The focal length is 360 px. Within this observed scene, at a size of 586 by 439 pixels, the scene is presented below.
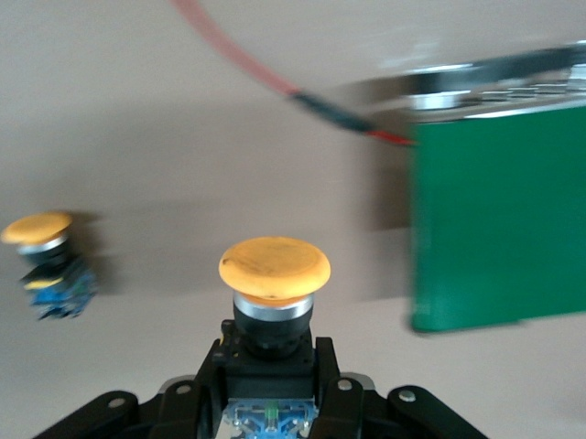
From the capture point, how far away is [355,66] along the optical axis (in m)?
0.24

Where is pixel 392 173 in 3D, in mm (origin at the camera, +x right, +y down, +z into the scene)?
(74, -38, 271)

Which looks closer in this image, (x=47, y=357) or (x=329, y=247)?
(x=329, y=247)

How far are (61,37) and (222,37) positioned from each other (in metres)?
0.10

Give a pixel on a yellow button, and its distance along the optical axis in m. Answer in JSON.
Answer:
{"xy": [275, 267], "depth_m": 0.126}

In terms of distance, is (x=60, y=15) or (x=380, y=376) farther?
(x=380, y=376)

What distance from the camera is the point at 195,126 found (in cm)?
24.9

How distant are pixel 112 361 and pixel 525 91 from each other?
399 mm

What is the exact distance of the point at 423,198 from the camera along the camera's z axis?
0.686 feet

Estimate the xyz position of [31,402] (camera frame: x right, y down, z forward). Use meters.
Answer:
(-0.272, 0.185, 0.363)

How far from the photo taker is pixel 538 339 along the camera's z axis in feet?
1.18

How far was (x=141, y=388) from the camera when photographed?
36.1 cm

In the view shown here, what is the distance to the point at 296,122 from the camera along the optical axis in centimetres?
25.1

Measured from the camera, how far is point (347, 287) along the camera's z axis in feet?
1.04

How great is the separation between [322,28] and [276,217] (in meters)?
0.14

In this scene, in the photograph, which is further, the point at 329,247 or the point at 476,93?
the point at 329,247

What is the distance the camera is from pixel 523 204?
0.21 metres

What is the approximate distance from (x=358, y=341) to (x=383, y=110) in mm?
218
